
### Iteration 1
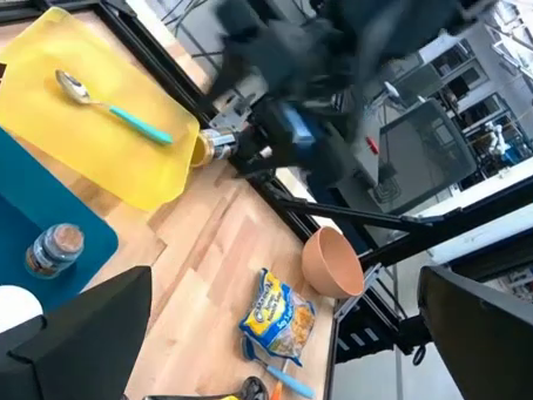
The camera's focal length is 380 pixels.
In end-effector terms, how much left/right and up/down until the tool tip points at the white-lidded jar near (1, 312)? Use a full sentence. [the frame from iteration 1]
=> The lateral and vertical move bringing the gripper in line with the white-lidded jar near (1, 312) is 177mm left and 91mm down.
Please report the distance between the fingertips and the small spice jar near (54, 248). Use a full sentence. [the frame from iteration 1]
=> The small spice jar near (54, 248) sits 316mm from the gripper's fingertips.

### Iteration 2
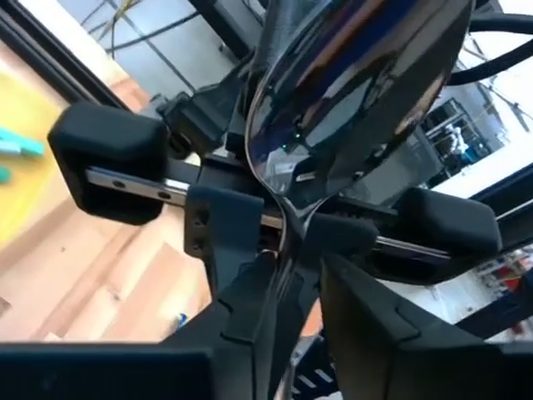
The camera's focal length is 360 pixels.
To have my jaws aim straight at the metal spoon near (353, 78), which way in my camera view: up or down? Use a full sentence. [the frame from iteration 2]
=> Seen from the hand camera, aiming at the metal spoon near (353, 78) calls for a shift up.
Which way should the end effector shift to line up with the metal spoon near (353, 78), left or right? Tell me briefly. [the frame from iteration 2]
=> The metal spoon near (353, 78) lies to the gripper's right.
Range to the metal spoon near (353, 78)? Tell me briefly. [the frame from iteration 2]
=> The metal spoon near (353, 78) sits 99mm from the camera.
